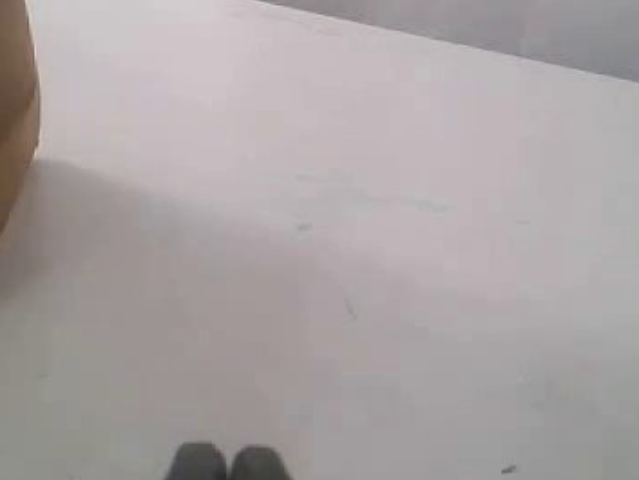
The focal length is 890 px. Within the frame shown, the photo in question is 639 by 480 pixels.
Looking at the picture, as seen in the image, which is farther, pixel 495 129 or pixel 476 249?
pixel 495 129

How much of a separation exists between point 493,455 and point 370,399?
5.2cm

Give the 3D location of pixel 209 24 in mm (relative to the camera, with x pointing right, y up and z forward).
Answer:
(-86, 167, 694)

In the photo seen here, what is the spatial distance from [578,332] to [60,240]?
25.1 centimetres

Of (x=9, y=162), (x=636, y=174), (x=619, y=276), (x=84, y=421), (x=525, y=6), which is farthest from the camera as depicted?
(x=525, y=6)

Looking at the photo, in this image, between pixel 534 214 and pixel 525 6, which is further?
pixel 525 6

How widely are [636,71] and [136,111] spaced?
42.3cm

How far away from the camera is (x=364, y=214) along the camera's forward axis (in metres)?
0.490

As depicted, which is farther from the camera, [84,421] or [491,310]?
[491,310]

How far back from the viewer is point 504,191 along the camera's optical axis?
0.534m

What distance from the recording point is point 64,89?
0.566 metres

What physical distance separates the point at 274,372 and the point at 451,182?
206mm

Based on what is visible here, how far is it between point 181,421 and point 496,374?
0.141 m

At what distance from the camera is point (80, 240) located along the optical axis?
1.420 ft

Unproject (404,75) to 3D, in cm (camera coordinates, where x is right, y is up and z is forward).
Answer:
(6.0, 11.8, 65.7)

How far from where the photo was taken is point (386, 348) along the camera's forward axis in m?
0.400

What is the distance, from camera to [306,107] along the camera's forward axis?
0.590m

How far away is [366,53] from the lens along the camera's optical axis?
68.2 cm

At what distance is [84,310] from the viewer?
388mm

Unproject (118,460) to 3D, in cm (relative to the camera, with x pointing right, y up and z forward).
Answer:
(-7.4, -8.2, 32.2)

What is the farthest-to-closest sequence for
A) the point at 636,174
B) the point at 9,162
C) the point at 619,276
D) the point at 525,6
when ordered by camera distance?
the point at 525,6 > the point at 636,174 > the point at 619,276 > the point at 9,162

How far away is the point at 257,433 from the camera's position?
344 mm
